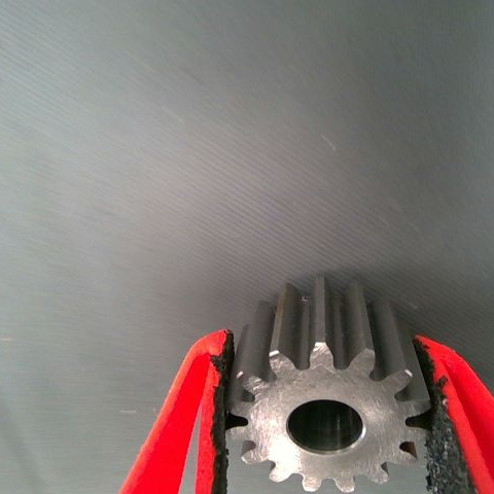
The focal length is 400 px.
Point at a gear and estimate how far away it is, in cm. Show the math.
Position in the image: (327, 388)
Opposite edges: (235, 381), (425, 387)
Apparent size = sqrt((425 - 235)**2 + (387 - 381)**2) = 190 px
Actual size ~ 3.7 cm
Distance = focal length * actual size / apparent size = 400 * 3.7 / 190 = 7.8 cm
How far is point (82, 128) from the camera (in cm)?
8.9
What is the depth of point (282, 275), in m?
0.10
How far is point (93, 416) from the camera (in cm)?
13.0
